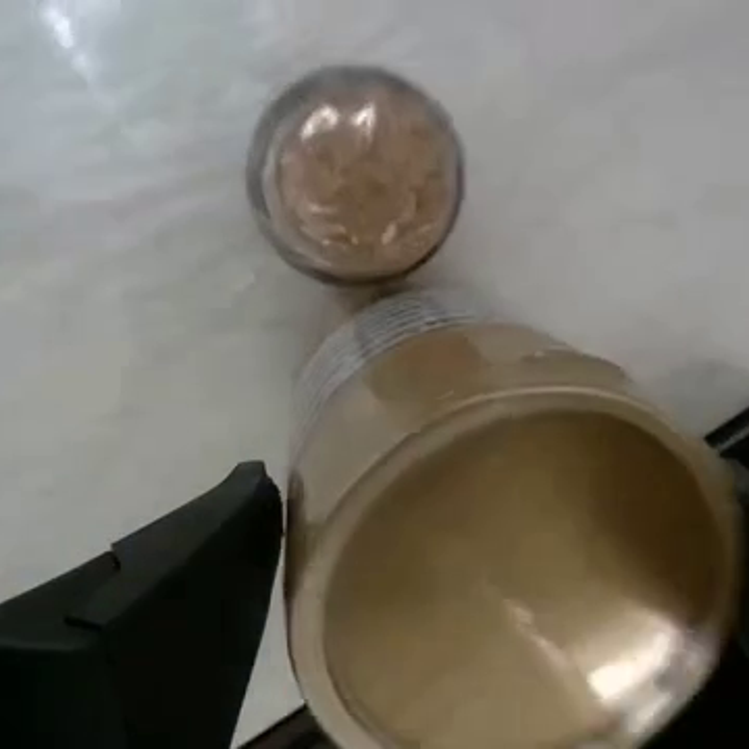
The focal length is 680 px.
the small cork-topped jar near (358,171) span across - 3.7 cm
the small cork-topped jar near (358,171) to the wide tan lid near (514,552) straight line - 6.4 cm
